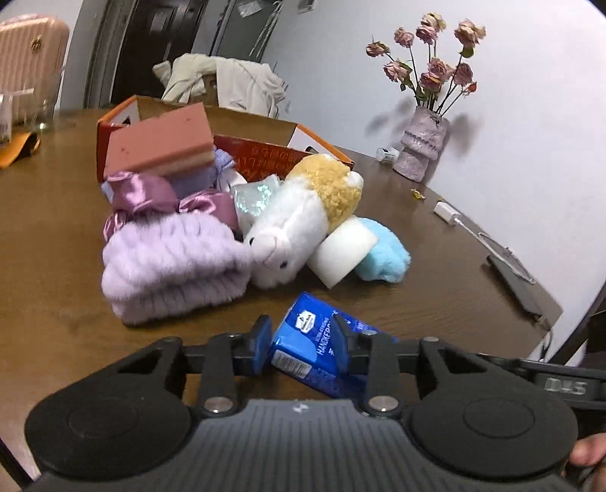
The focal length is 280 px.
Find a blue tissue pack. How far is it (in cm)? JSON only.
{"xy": [302, 352], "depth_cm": 14.3}
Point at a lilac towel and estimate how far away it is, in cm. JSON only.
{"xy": [175, 263], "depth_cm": 14.7}
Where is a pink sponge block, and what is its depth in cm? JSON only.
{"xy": [173, 142], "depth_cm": 21.0}
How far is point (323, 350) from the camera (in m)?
0.15
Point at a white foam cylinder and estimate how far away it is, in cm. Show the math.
Pixel: (339, 253)
Edges: (317, 276), (365, 227)
Span in pixels = sqrt((365 - 317)^2 + (276 - 227)^2) = 69 px
Real span: about 5.5 cm
Distance from the camera = focal length * real span / span in pixels = 280 * 5.5 / 69 = 22.3 cm
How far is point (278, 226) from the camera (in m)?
0.20
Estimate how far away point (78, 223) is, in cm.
19.5
